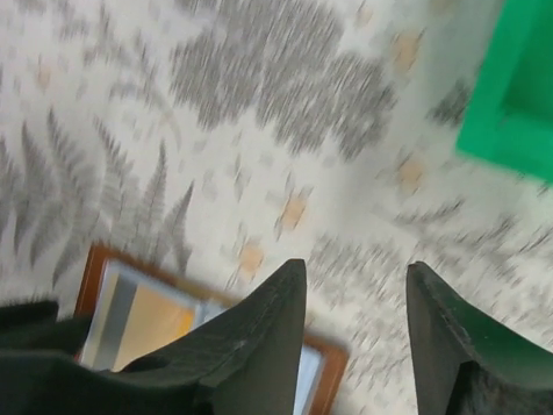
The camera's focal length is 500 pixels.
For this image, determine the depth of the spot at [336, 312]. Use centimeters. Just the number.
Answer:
25.7
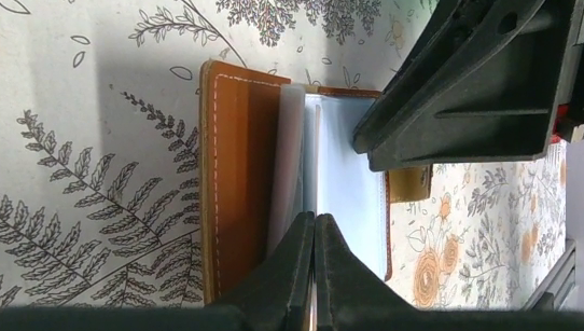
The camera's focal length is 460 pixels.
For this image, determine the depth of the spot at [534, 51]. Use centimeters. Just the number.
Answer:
18.8
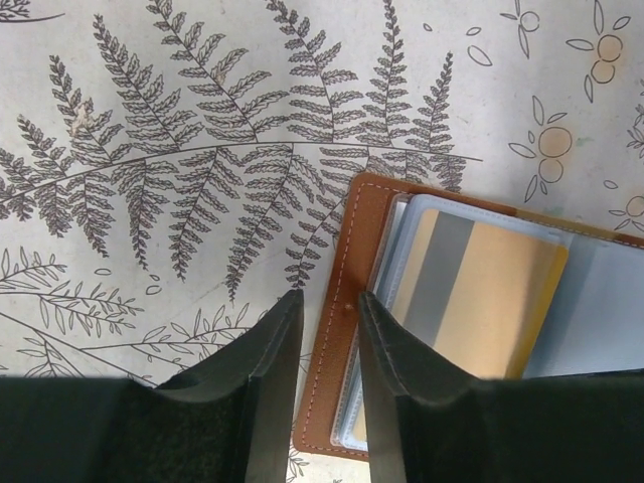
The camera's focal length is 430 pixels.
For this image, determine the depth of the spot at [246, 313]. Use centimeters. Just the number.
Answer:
15.1
